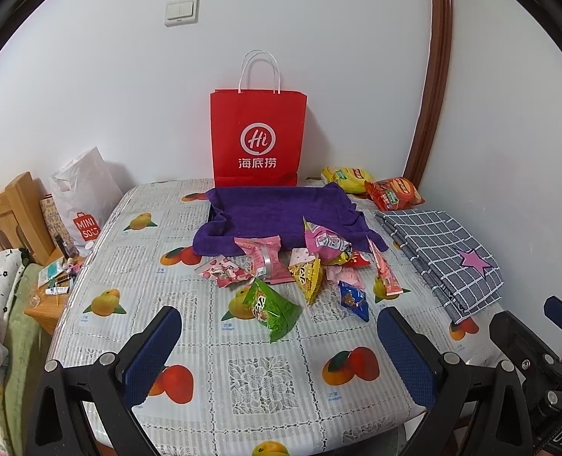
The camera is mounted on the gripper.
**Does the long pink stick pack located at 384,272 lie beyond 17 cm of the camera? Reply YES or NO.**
YES

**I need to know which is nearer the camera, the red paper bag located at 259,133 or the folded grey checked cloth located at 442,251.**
folded grey checked cloth

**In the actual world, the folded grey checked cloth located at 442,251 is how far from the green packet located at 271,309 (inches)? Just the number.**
16

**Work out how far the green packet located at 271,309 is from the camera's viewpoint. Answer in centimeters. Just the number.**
29

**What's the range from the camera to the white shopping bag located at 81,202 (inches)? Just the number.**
19

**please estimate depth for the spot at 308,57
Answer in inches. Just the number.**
21

